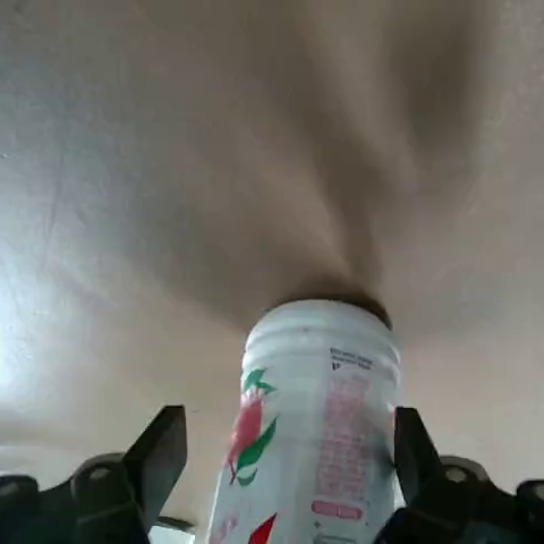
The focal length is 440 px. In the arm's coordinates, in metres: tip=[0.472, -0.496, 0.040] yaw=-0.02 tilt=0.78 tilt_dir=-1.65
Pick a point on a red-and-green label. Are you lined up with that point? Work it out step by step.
Red-and-green label: at (320, 408)
Spot straight below the gripper: (302, 311)
Error right in the image: about 0.010 m
Error up in the image: about 0.017 m, ignoring height (the point only appears below the landing spot because of the viewpoint)
Image right, in the arm's axes = (cos(yaw), sin(yaw)) = (cos(-0.02), sin(-0.02)) = (1.000, -0.020)
Image up, in the arm's axes = (-sin(yaw), cos(yaw)) = (0.020, 1.000)
Move = error right * image right + error up * image up = 0.010 * (1.000, -0.020) + 0.017 * (0.020, 1.000) = (0.010, 0.017) m
New position = tip + move = (0.472, -0.496) + (0.010, 0.017) = (0.482, -0.479) m
Length of the move = sqrt(0.010^2 + 0.017^2) = 0.01972 m
Lined up (within 0.02 m)? 0.01972 < 0.02, so yes
